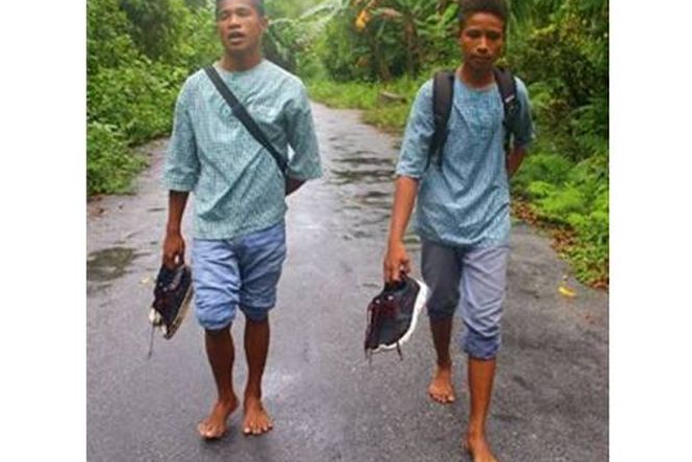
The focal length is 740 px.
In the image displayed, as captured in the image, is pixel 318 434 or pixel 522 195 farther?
pixel 522 195

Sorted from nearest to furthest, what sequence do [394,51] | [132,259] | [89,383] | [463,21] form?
[463,21] < [89,383] < [132,259] < [394,51]

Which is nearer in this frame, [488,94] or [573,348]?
[488,94]

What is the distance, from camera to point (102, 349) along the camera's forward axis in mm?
2693

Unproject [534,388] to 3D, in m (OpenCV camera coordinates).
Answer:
(0.65, 0.54, 2.55)

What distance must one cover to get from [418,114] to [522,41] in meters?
2.99

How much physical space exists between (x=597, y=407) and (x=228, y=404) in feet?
3.90

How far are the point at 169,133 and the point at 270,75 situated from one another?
924 millimetres

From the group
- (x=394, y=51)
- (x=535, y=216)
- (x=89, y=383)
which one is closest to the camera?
(x=89, y=383)

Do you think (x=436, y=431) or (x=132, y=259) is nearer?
(x=436, y=431)

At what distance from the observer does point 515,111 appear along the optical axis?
210 cm

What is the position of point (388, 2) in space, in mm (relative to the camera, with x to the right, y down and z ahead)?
(434, -2310, 7449)

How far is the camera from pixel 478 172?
2.10 m

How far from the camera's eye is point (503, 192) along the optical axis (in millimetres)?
2138

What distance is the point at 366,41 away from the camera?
8.07 m

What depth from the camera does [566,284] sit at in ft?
11.3

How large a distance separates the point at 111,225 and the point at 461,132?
5.80 feet

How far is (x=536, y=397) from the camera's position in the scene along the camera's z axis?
2491 mm

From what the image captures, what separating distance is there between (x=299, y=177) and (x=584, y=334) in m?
1.38

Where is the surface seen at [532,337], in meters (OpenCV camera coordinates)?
(0.75, 0.43, 2.95)

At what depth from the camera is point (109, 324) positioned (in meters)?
2.89

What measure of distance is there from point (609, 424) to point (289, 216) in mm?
2867

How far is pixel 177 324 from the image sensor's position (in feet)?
7.30
